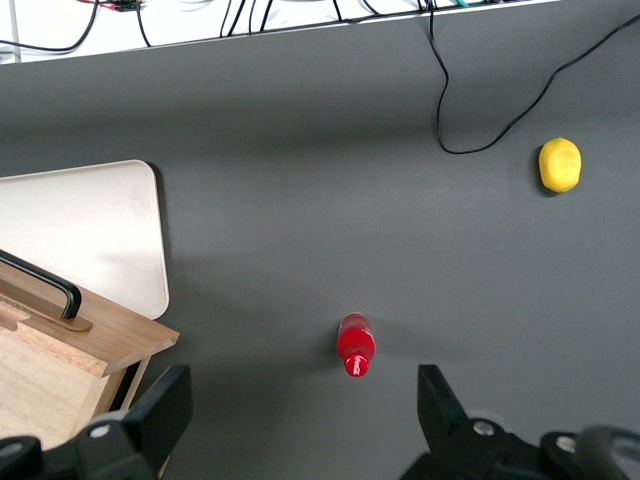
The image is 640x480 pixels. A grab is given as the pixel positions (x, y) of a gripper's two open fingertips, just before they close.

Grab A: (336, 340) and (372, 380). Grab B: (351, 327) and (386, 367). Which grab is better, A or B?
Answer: A

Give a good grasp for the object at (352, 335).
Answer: [[323, 357], [389, 354]]

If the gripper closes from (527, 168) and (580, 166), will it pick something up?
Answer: Yes

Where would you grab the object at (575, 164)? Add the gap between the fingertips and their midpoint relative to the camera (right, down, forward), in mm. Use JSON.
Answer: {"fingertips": [[551, 138], [559, 194]], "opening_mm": 90, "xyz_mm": [361, -116, 599]}

